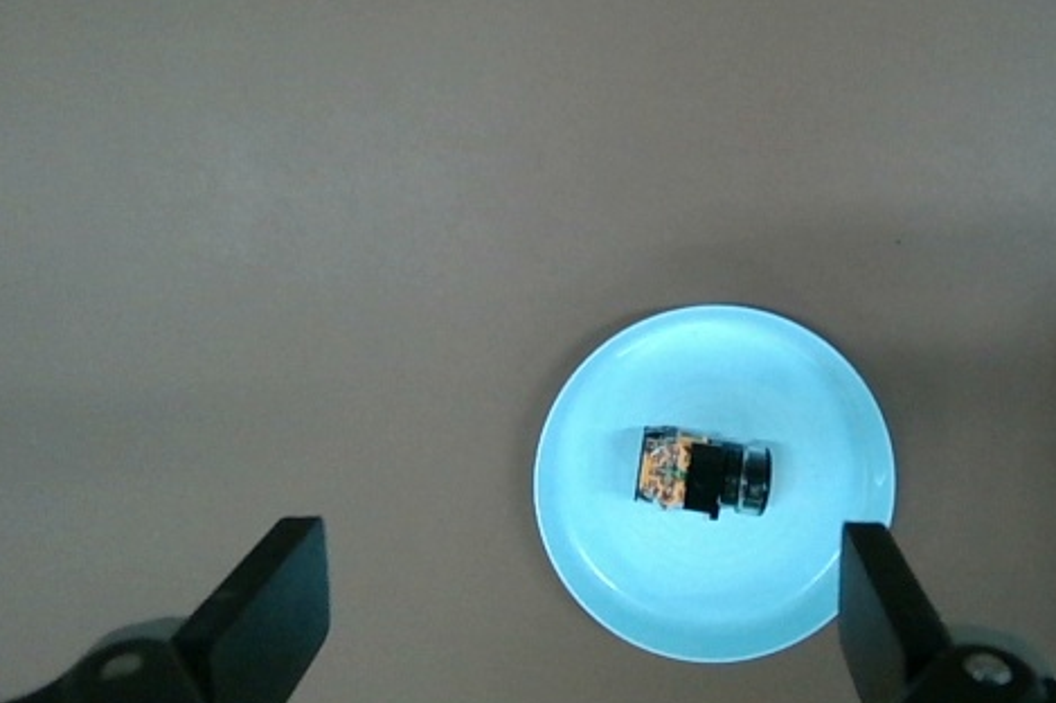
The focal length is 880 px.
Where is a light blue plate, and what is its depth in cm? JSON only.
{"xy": [692, 589], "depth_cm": 46.4}
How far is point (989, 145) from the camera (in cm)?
46.3
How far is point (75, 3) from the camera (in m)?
0.455
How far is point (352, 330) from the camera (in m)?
0.462
